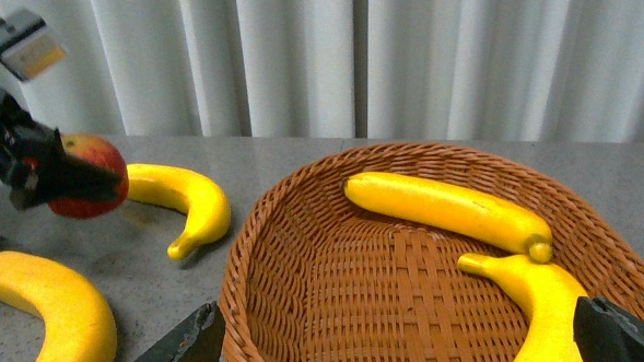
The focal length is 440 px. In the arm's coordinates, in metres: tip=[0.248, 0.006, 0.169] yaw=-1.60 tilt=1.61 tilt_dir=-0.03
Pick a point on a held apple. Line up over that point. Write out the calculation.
Held apple: pixel (96, 152)
Going straight down, the gripper lands: below the picture
Error right in the picture ~ -0.222 m
Error up in the picture ~ 0.263 m
Picture right, in the arm's axes = (cos(yaw), sin(yaw)) = (cos(-1.60), sin(-1.60)) = (-0.029, -1.000)
Picture up, in the arm's axes = (-sin(yaw), cos(yaw)) = (1.000, -0.029)
Move = error right * picture right + error up * picture up = -0.222 * (-0.029, -1.000) + 0.263 * (1.000, -0.029) = (0.269, 0.214) m
New position = tip + move = (0.248, 0.006) + (0.269, 0.214) = (0.517, 0.220) m
Length of the move = sqrt(0.269**2 + 0.214**2) = 0.344 m
Lined up already (within 0.02 m)? 0.344 >= 0.02, so no
